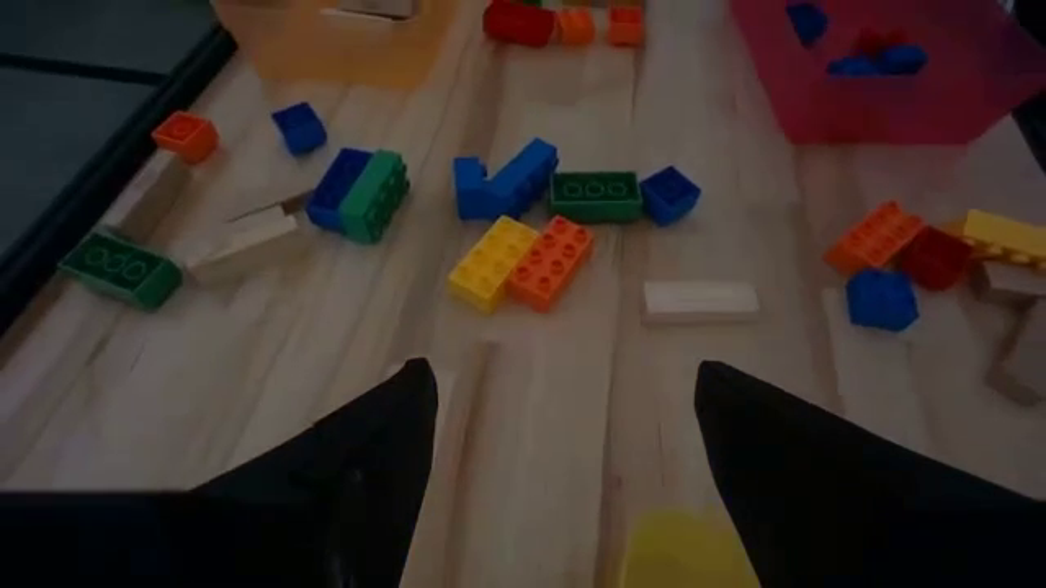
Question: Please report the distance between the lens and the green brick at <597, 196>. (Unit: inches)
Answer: ~14.9 in

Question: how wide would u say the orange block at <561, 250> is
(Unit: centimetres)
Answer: ~3.4 cm

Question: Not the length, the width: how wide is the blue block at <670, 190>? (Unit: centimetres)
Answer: ~3.9 cm

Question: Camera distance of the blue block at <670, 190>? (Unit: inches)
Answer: ~15.0 in

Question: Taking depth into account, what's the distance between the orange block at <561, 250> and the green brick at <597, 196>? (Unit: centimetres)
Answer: ~5.7 cm

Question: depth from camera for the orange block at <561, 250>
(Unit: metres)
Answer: ~0.350 m

